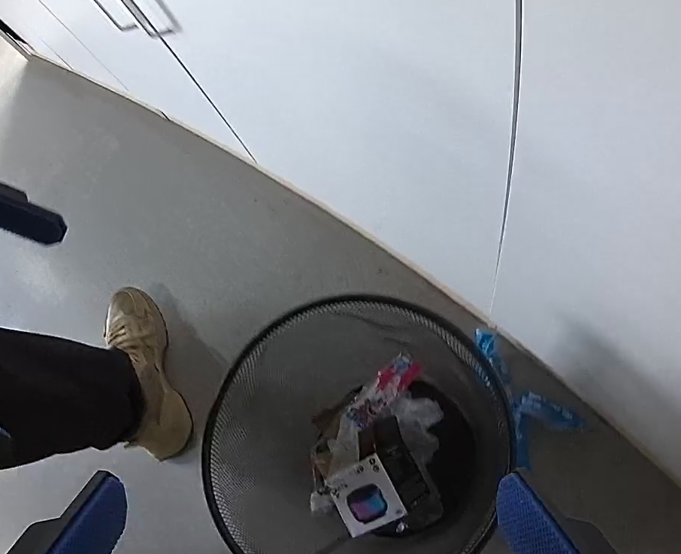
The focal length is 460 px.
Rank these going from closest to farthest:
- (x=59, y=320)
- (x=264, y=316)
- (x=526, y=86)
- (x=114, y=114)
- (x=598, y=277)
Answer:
(x=526, y=86) < (x=598, y=277) < (x=264, y=316) < (x=59, y=320) < (x=114, y=114)

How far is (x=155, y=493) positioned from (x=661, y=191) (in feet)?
2.442

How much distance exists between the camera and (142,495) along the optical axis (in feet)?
2.100

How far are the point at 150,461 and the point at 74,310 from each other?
36.2cm

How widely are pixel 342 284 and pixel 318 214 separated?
0.416 feet

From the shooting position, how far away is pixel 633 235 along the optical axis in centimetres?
17.7

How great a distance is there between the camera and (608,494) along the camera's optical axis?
465 millimetres

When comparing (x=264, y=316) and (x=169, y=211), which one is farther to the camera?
(x=169, y=211)

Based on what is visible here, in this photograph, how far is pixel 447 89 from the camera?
7.76 inches

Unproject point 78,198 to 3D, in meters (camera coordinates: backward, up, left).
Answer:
(-0.932, 0.199, 0.588)

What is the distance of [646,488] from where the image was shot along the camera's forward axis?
450 millimetres

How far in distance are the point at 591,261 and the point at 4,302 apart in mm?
1144

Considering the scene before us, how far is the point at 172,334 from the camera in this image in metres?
0.727

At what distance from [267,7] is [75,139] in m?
1.038

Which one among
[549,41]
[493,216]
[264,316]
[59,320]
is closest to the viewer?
[549,41]

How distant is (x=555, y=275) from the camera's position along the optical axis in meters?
0.274

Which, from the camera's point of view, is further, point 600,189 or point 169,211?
point 169,211

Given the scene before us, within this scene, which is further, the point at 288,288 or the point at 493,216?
the point at 288,288

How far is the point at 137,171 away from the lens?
35.29 inches

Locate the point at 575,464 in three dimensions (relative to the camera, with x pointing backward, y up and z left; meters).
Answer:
(-0.493, -0.221, -0.299)

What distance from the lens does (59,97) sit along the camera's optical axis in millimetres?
1135

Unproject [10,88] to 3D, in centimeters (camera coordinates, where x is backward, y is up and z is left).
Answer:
(-130.6, 76.3, 118.8)
